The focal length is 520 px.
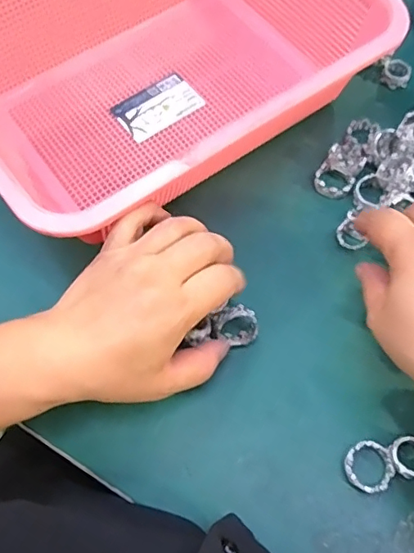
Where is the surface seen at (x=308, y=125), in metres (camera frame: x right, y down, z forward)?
(0.082, -0.121, 0.418)

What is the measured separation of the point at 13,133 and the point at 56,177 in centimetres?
4.9

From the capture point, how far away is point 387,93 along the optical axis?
0.439m

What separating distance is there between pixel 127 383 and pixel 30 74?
28.6 cm

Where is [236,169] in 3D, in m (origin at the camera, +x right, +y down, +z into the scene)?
(0.022, -0.083, 0.399)

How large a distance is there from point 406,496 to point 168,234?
0.678 ft

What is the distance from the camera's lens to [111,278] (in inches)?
11.27

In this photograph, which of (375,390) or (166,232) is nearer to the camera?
(166,232)

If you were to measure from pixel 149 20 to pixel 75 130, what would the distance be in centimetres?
13.3

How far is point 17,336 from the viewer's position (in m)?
0.281

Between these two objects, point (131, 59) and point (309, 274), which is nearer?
point (309, 274)

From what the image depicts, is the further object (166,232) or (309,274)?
(309,274)

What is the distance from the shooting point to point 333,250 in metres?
0.371

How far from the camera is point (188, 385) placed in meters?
0.306

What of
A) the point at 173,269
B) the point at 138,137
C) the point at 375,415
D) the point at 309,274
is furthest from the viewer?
the point at 138,137

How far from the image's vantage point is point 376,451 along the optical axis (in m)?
0.315

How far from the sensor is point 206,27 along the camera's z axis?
1.486 ft

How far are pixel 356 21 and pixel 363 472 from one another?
31.5 cm

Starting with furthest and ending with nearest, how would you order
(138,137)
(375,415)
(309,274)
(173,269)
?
1. (138,137)
2. (309,274)
3. (375,415)
4. (173,269)

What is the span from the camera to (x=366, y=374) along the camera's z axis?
334 mm

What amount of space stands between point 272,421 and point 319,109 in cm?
25.2

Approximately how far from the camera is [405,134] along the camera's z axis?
370mm

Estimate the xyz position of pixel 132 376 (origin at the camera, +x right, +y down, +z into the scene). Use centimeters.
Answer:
(-4.1, 5.4, 28.1)
